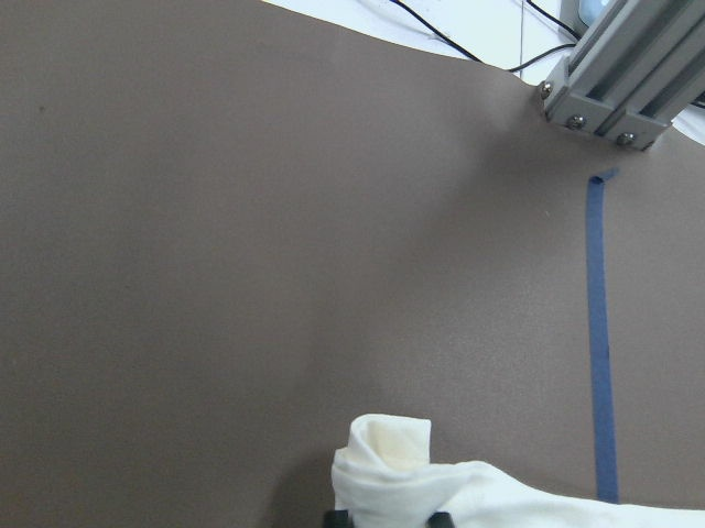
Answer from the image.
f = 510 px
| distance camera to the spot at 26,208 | 209 mm |
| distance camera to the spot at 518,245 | 256 mm |
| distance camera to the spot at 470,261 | 245 mm |
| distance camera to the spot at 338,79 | 280 mm |
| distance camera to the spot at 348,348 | 212 mm |
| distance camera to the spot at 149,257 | 211 mm |
